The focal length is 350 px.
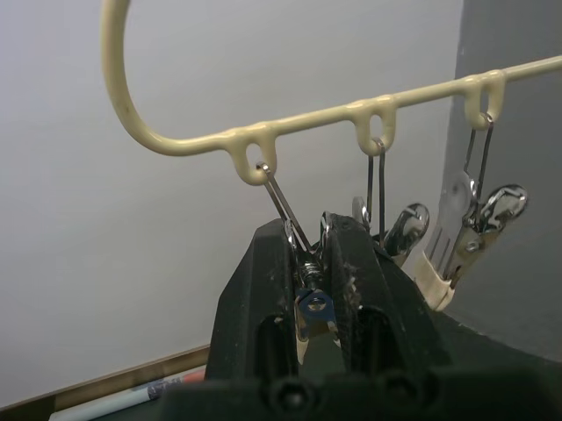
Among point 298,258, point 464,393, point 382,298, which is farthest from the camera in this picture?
point 298,258

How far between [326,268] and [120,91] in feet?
0.224

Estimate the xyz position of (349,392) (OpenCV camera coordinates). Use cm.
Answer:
(0.9, 2.6, 4.8)

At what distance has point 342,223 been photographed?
0.090m

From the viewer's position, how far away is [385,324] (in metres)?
0.063

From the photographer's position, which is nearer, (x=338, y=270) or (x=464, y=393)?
(x=464, y=393)

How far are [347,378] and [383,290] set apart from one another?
2.2cm

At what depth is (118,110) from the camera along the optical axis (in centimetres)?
8.7

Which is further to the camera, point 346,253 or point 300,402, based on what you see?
point 346,253

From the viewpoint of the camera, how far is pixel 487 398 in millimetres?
44

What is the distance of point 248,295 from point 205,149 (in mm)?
62

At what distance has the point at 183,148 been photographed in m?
0.101

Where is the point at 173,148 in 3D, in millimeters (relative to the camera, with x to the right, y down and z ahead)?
(-30, -16, 94)

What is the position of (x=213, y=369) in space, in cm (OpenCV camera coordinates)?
(-1.3, 2.9, 6.1)

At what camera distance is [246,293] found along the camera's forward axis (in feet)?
0.228

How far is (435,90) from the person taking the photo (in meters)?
0.134

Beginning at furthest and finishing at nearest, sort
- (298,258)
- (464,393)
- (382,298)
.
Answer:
(298,258)
(382,298)
(464,393)

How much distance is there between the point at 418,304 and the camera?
2.62 inches

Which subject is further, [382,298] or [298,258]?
[298,258]

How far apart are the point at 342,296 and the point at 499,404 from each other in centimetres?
3.2

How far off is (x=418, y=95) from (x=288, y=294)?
101 mm

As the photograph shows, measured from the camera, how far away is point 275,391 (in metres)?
0.048
